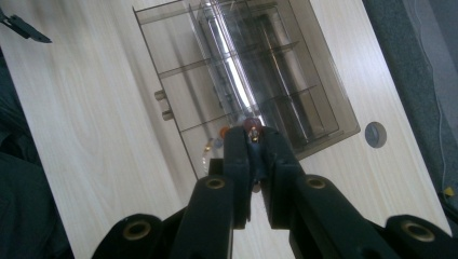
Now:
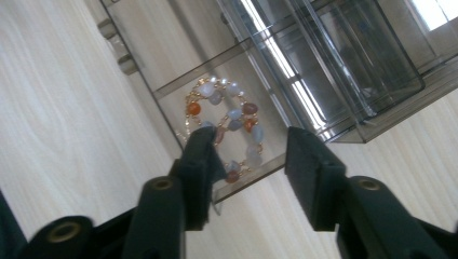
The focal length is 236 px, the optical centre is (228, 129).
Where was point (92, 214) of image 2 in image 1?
[109, 199]
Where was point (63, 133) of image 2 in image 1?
[98, 142]
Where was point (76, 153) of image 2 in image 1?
[104, 157]
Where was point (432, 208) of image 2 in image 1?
hidden
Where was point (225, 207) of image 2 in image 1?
hidden
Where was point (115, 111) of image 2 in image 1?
[136, 133]
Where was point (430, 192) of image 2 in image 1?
hidden
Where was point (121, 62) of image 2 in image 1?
[164, 113]
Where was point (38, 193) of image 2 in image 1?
[72, 181]
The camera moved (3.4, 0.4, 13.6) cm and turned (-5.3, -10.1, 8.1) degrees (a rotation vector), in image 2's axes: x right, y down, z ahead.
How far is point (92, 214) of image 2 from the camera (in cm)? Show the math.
Same point in image 1: (109, 199)
Lens distortion: small
With the camera's turn undone = (109, 199) rotated by (5.3, 10.1, -8.1) degrees = (168, 184)
Disparity in x = 168 - 92 = 76 px
Pixels from centre = 168 - 228 = -60 px
Depth = (focal length * move right - pixels from centre * move ahead) / disparity = (236 * 3.4 - (-60) * 13.6) / 76 = (802.4 - (-816)) / 76 = 1618.4 / 76 = 21.3 cm
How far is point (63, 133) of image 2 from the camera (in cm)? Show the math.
Same point in image 1: (98, 142)
Lens distortion: small
With the camera's turn undone = (98, 142) rotated by (5.3, 10.1, -8.1) degrees = (150, 134)
Disparity in x = 150 - 63 = 87 px
Pixels from centre = 150 - 228 = -78 px
Depth = (focal length * move right - pixels from centre * move ahead) / disparity = (236 * 3.4 - (-78) * 13.6) / 87 = (802.4 - (-1060.8)) / 87 = 1863.2 / 87 = 21.4 cm
